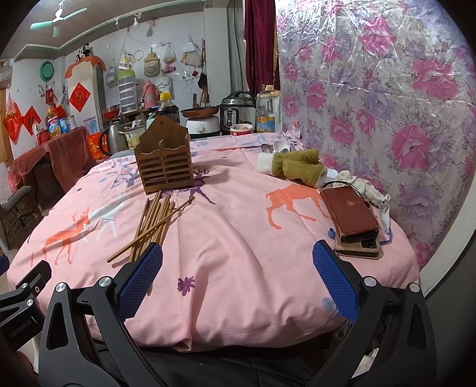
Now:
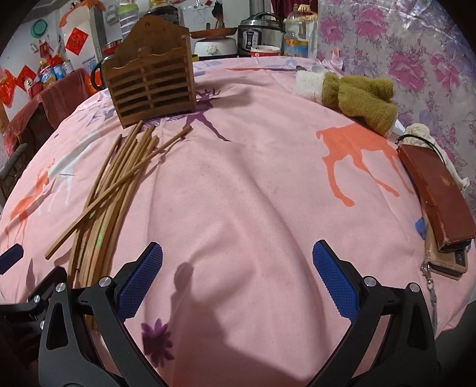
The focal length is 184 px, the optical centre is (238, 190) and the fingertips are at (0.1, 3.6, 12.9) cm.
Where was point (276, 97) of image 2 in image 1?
[244, 174]
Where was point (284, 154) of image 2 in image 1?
[245, 209]
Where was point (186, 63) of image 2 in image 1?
[188, 155]
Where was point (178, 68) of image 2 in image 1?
[183, 159]
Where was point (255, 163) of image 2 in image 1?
[229, 214]
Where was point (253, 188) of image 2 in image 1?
[228, 225]
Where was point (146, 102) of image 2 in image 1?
[163, 178]
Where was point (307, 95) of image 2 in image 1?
[263, 170]
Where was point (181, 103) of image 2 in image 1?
[185, 180]
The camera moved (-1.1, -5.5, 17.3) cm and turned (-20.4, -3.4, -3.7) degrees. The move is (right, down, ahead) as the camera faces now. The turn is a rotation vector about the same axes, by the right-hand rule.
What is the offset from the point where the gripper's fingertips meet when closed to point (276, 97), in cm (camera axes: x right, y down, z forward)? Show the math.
In image 1: (244, 174)
Lens distortion: too large to triangulate
Depth by eye ≈ 28.3 cm
Right of the camera ≈ 6.6 cm
Down from the camera ≈ -16.1 cm
Offset = (right, down, depth) - fingertips = (6.6, -16.1, 28.3) - (0.1, 3.6, 12.9) = (6.5, -19.7, 15.4) cm
Is that point where the fingertips would close? no
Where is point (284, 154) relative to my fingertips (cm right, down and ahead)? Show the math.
In image 1: (245, 209)
Lens distortion: small
Without the rotation = (245, 209) rotated by (20.4, 3.4, 3.7) degrees = (257, 143)
Shift in x = 257 - 284 = -27 px
Pixels from centre = 257 - 238 = 19 px
Depth = (focal length × move right - pixels from centre × move ahead) / shift = (184 × (-1.1) - 19 × 17.3) / (-27) = (-202.4 - 328.7) / (-27) = -531.1 / (-27) = 19.7 cm
Right of the camera ≈ 5.1 cm
Down from the camera ≈ -4.0 cm
Offset = (right, down, depth) - fingertips = (5.1, -4.0, 19.7) - (0.1, 3.6, 12.9) = (5.0, -7.6, 6.8) cm
Is that point where the fingertips would close? no
